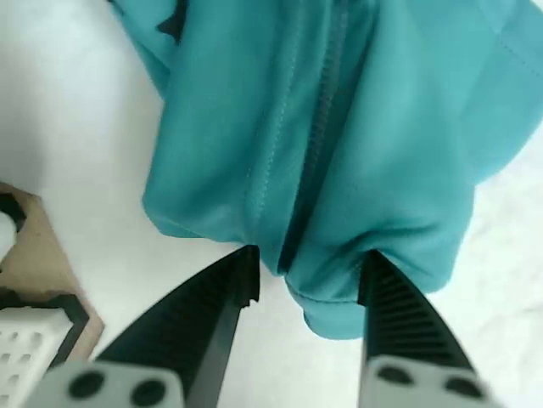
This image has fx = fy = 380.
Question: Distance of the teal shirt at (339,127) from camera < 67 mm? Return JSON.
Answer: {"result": false}

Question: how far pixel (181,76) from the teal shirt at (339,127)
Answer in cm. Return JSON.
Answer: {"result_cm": 6.4}

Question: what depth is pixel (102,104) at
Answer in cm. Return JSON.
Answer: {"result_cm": 16.5}

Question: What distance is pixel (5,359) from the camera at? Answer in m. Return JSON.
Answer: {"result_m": 0.160}

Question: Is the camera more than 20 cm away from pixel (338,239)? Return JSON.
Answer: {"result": false}

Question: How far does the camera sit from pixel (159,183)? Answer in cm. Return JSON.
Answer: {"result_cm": 15.2}

